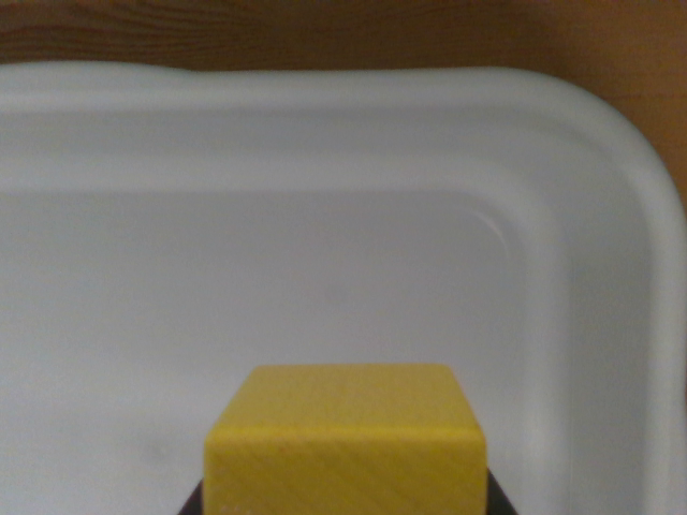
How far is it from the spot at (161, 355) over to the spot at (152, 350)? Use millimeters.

7 mm

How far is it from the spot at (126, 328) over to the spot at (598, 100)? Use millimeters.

312 mm

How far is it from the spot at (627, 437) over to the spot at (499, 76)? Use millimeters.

209 mm

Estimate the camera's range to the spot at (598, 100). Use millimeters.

306 mm

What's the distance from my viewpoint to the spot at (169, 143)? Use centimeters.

41.5 cm

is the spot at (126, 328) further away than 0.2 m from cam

Yep

